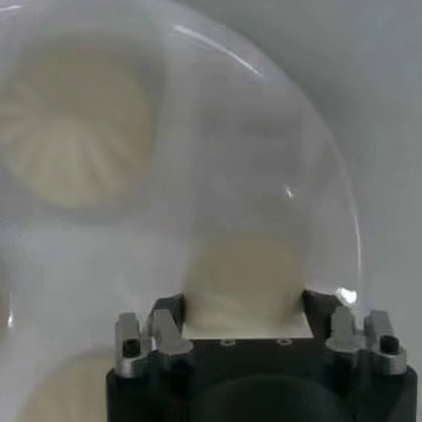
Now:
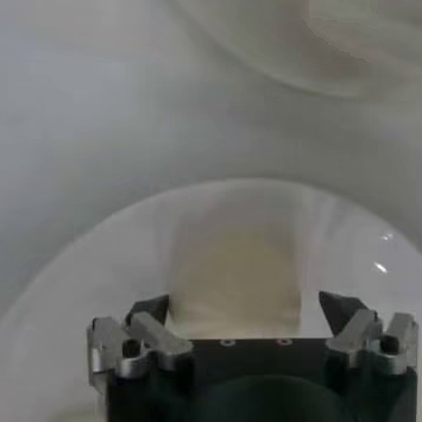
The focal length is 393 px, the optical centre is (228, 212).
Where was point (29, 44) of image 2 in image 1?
out of view
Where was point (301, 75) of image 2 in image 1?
out of view
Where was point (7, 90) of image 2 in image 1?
out of view
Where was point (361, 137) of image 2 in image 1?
out of view
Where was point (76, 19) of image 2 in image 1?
out of view
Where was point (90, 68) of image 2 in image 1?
out of view
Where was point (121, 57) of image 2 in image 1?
out of view
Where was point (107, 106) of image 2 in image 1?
out of view
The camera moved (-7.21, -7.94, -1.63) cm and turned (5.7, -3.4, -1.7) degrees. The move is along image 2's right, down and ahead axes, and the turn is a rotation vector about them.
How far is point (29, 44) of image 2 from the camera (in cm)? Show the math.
Match in image 1: out of view, so can't triangulate
Estimated depth ≈ 22.4 cm
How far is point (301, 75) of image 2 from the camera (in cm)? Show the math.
Match in image 1: out of view, so can't triangulate
Estimated depth ≈ 25.9 cm
